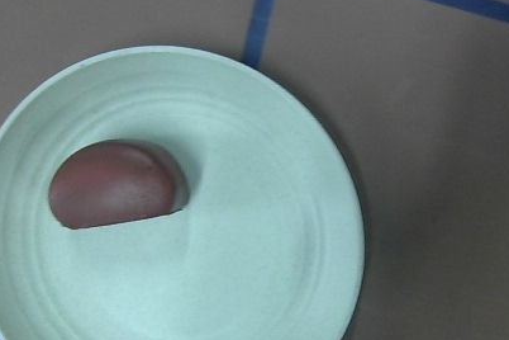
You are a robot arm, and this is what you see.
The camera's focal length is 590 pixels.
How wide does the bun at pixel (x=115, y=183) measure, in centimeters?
4.0
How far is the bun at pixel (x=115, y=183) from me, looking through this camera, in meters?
0.278
